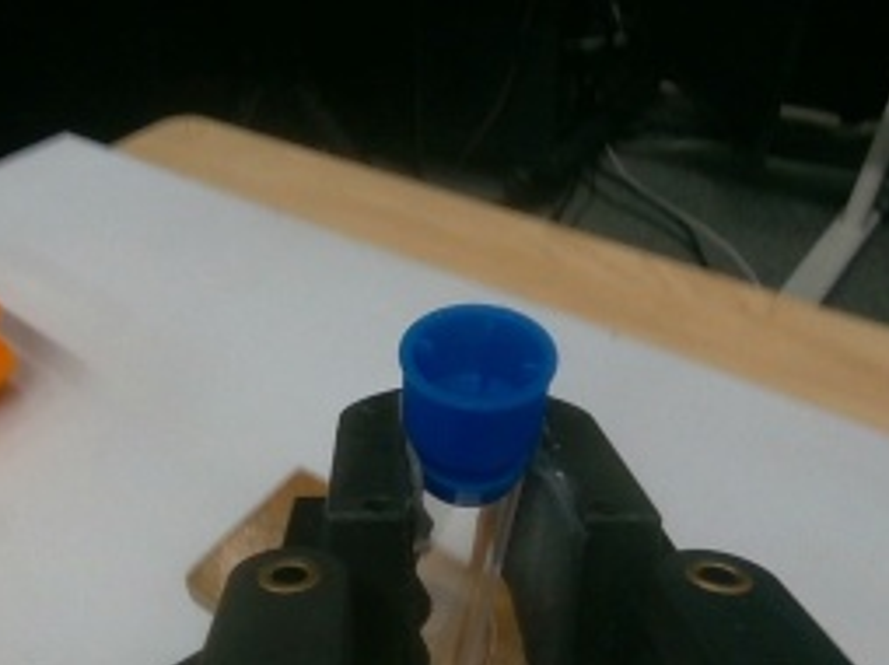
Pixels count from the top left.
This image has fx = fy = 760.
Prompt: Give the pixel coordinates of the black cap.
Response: The camera can't see the black cap from here.

